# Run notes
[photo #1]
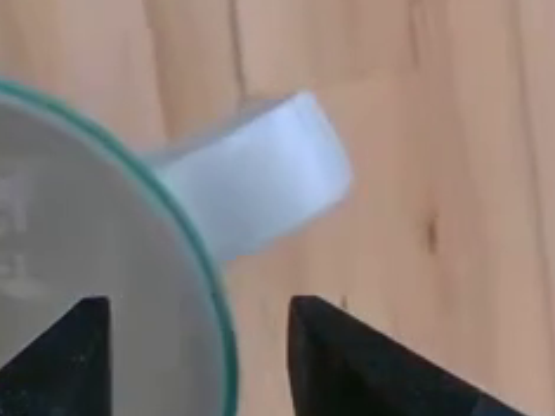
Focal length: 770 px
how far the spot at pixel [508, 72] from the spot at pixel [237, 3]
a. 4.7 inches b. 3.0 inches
b.
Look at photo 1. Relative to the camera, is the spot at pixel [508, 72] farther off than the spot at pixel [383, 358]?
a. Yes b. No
a.
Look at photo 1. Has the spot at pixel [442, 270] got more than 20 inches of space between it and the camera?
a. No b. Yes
a.
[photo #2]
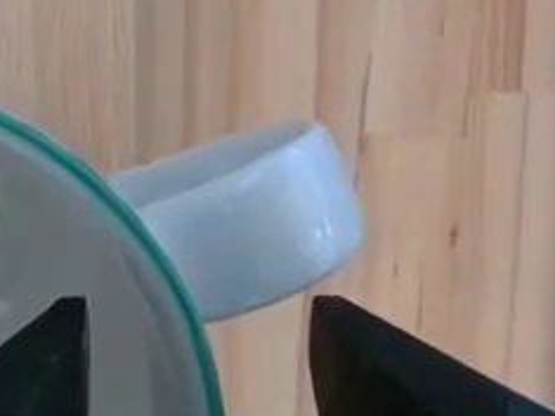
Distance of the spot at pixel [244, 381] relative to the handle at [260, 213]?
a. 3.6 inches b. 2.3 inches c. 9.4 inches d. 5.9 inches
c.
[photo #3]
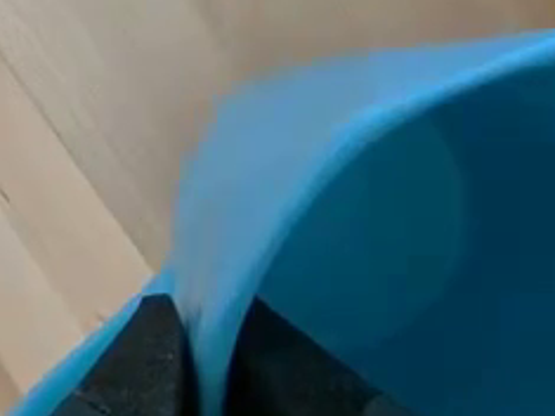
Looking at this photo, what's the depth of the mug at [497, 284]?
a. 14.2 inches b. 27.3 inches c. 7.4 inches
c.
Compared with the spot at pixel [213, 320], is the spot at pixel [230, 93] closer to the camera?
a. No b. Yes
a.
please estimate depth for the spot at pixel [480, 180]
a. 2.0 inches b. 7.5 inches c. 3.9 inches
b.
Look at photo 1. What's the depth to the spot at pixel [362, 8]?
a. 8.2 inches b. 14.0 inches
a.
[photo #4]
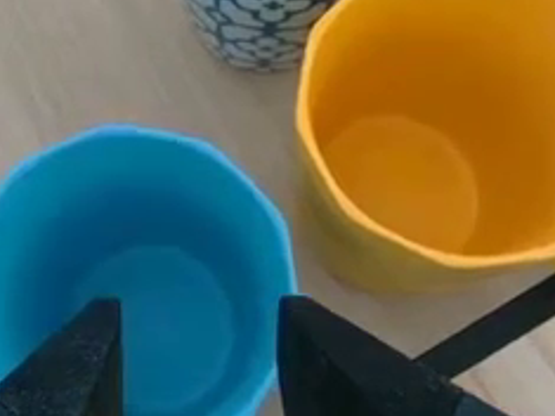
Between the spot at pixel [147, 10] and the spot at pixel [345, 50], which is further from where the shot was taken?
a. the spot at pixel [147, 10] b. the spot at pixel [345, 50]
a.
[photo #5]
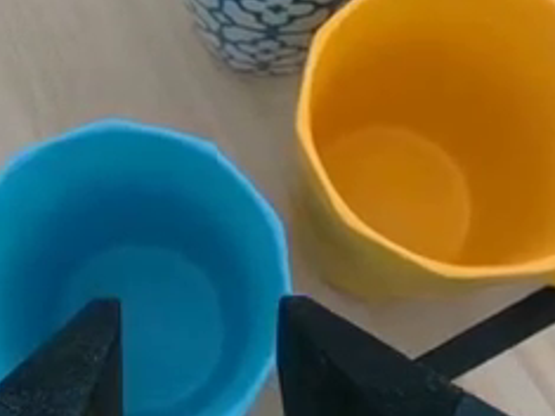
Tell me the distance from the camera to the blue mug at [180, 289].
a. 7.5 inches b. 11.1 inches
b.
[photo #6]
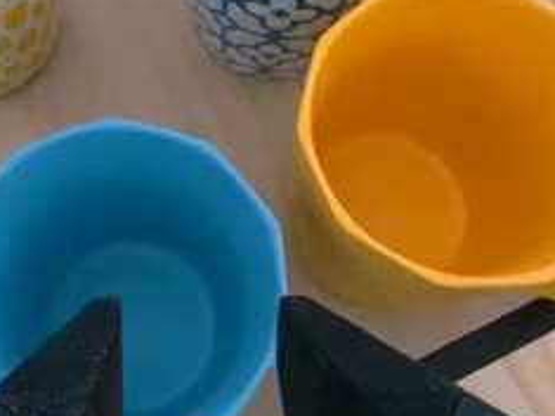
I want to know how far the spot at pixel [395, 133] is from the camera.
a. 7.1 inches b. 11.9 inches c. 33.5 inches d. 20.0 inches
b.
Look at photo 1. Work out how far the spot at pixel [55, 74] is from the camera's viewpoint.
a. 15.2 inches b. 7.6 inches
b.
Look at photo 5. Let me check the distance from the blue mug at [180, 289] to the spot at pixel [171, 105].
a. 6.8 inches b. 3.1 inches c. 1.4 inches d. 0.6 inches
b.
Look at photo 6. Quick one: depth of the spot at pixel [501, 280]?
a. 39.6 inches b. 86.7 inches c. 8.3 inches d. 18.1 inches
c.
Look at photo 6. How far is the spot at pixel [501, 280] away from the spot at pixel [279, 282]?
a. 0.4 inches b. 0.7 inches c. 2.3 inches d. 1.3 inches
c.
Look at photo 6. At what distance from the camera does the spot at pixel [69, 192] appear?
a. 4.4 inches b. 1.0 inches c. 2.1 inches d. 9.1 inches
d.
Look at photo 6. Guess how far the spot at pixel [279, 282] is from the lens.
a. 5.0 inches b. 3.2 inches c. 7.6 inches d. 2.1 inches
c.
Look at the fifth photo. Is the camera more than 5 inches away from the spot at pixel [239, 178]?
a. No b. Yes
b.
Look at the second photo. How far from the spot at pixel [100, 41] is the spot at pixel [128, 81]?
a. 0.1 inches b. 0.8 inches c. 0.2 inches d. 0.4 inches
b.
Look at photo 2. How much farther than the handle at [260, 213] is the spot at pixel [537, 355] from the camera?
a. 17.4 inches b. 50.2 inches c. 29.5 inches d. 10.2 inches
d.
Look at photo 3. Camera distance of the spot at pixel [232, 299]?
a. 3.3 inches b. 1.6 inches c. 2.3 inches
a.
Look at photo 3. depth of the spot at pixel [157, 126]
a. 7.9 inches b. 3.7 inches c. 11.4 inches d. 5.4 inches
a.
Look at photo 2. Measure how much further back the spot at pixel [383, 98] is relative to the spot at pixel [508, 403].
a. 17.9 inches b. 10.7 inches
b.
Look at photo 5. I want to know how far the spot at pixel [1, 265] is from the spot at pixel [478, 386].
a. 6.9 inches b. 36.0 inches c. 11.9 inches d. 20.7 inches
c.
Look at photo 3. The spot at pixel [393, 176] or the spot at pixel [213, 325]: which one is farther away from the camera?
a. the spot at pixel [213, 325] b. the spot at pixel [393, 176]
b.
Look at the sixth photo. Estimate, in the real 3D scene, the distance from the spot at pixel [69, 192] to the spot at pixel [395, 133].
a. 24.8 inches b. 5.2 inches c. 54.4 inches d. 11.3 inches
b.
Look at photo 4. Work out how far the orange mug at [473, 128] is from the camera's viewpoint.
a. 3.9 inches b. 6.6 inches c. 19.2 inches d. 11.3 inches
d.
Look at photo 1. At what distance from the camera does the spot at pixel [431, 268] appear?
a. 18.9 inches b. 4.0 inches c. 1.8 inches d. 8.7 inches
d.
